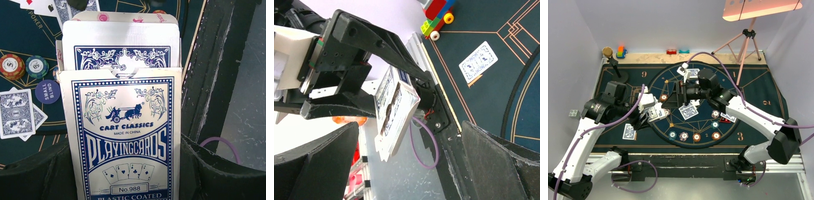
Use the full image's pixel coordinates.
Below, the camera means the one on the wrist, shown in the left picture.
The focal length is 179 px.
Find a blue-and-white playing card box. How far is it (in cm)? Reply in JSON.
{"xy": [123, 137], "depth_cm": 9.8}
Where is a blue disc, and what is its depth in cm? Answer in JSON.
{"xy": [47, 91], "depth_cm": 34.3}
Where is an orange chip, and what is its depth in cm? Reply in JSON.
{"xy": [12, 65], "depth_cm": 31.9}
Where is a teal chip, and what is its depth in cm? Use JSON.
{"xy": [36, 65], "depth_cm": 33.7}
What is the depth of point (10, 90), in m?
0.34
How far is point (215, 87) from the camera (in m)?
0.39
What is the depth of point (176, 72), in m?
0.10
